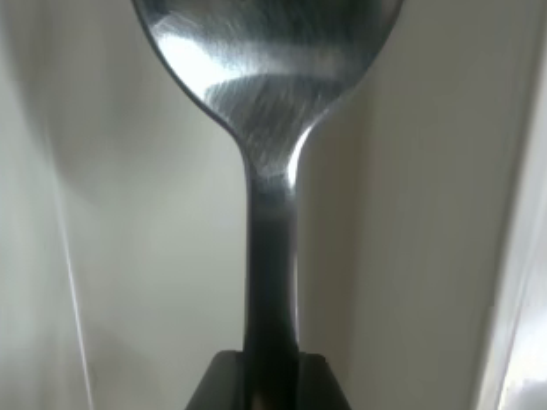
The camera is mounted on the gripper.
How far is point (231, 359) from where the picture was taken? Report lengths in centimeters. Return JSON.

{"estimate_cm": 9.0}

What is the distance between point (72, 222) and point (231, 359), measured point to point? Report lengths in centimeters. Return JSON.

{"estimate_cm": 6.9}

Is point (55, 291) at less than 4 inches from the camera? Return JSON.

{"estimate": false}

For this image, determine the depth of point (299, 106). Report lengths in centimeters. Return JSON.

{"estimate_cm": 8.6}

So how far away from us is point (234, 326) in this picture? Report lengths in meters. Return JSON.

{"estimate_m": 0.162}

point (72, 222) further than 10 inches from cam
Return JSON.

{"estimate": false}

